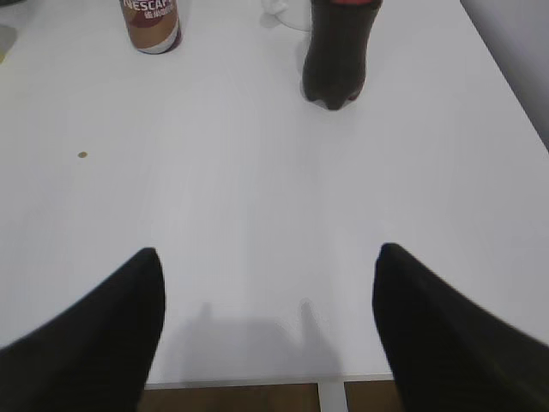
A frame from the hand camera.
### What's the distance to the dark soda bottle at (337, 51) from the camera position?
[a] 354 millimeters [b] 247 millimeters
a

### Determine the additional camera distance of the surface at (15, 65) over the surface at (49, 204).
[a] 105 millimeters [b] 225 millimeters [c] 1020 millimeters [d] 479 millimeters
a

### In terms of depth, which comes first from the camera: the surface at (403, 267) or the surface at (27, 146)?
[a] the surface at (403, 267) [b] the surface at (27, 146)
a

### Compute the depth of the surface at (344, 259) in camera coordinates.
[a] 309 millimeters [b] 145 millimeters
a

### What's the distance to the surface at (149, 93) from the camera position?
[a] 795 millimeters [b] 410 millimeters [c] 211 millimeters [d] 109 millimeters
b

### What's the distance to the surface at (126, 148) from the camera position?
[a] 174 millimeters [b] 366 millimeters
b

